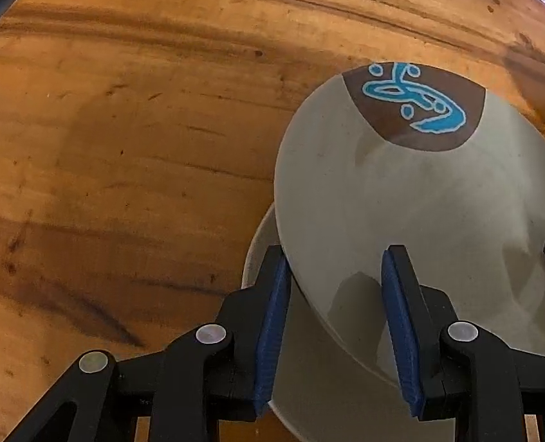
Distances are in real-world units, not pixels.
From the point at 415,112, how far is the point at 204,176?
103mm

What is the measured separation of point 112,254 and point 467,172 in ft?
0.53

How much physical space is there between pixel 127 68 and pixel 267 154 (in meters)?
0.10

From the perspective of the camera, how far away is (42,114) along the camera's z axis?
0.18 meters

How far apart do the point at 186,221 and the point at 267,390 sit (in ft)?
0.36

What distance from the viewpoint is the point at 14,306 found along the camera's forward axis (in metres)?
0.15

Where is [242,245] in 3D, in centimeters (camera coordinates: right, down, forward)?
(-1.4, 1.1, 17.7)

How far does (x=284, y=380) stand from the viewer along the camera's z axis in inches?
4.95

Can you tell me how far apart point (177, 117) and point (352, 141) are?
9.8cm

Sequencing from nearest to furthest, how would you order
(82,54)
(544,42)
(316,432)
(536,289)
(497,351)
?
(497,351)
(316,432)
(536,289)
(82,54)
(544,42)

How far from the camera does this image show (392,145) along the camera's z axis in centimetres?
15.6

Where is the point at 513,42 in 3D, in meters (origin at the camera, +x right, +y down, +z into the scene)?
(0.228, -0.166, 0.298)

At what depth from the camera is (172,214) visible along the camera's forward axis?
0.18 meters

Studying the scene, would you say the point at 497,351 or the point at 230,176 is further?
the point at 230,176

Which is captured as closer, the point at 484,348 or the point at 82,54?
the point at 484,348

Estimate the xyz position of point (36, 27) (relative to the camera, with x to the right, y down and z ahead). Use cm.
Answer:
(-16.5, -11.9, 20.8)

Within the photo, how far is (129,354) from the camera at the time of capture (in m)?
0.15

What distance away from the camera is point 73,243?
0.536 ft

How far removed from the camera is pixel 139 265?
0.17 meters

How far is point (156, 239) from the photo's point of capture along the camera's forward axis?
0.17 meters

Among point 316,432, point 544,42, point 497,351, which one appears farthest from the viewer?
point 544,42

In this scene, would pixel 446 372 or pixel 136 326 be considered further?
pixel 136 326

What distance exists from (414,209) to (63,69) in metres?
0.20
